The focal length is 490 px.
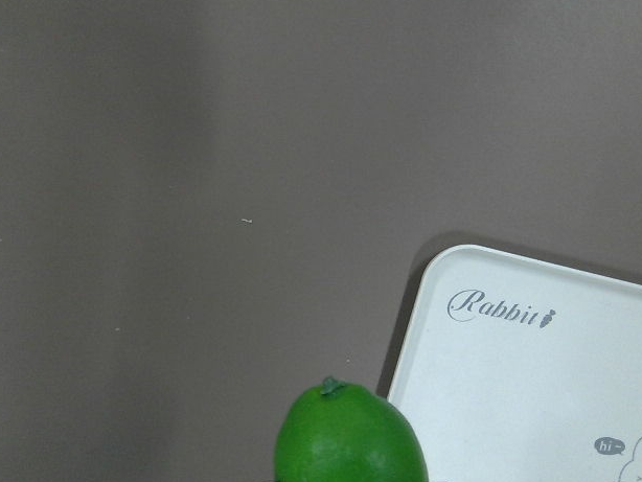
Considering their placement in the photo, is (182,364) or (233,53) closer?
(233,53)

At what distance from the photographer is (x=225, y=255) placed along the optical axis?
37.1 centimetres

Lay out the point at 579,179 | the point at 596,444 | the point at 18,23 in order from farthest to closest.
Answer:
the point at 596,444
the point at 579,179
the point at 18,23

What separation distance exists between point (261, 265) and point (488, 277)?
0.588ft

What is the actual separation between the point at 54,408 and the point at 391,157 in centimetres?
32.9

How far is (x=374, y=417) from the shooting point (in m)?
0.16

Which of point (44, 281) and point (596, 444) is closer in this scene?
point (44, 281)

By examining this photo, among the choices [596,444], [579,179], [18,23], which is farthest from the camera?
[596,444]

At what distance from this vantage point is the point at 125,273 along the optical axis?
0.37 m

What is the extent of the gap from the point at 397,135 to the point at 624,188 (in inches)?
7.33

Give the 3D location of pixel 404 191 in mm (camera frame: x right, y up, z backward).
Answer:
(64, 38, -372)

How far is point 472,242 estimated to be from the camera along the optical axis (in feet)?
1.25

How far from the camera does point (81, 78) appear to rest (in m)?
0.34

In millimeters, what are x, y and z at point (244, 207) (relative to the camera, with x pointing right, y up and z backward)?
(-58, 25, -367)

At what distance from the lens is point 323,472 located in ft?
0.48

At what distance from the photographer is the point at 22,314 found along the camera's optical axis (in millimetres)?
370

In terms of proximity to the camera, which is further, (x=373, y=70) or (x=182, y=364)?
(x=182, y=364)

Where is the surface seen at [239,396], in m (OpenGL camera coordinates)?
(-0.065, -0.125, -0.390)

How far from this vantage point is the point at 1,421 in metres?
0.38

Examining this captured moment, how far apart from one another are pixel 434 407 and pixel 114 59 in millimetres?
362

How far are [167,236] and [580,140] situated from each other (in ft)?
1.06

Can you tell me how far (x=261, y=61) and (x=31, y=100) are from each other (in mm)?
166

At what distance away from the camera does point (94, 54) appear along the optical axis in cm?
34.3
